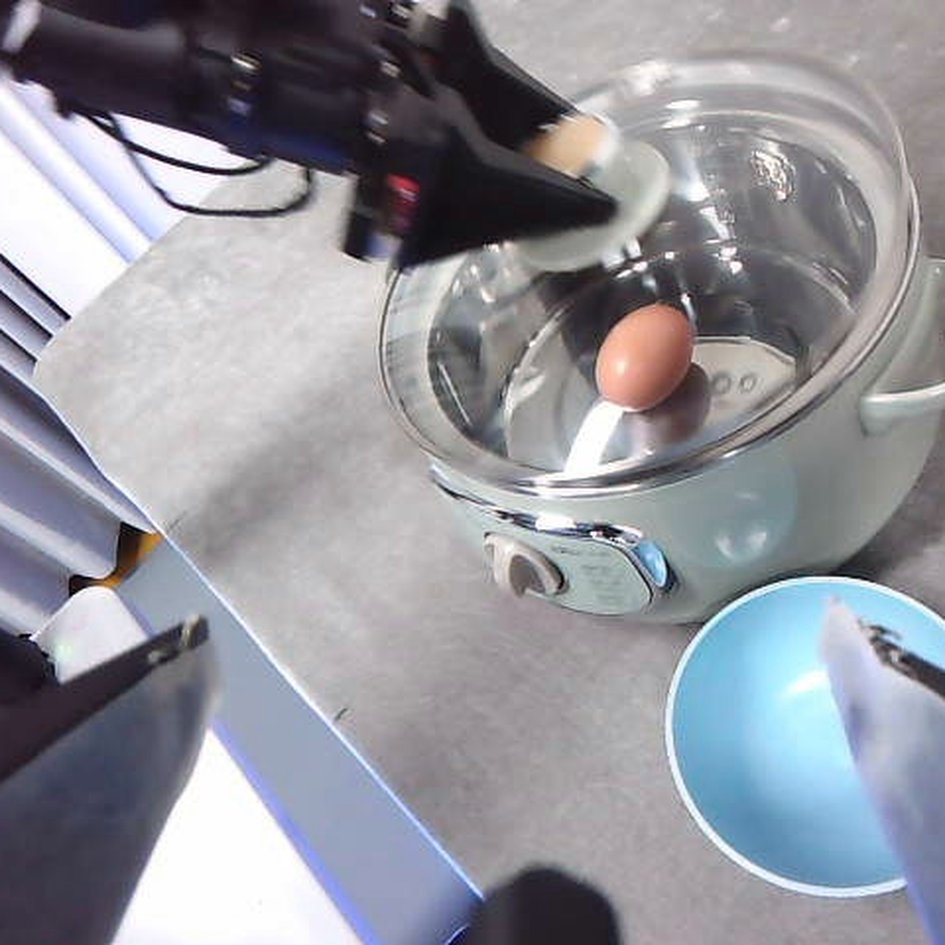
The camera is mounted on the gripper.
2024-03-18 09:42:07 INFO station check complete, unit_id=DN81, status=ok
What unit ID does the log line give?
DN81
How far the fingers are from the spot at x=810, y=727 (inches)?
The fingertips are 11.3 inches from the spot at x=810, y=727.
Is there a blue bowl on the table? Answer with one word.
Yes
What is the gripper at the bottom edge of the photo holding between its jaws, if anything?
Nothing
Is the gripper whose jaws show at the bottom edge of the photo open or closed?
The gripper is open, with its jaws spread wide apart.
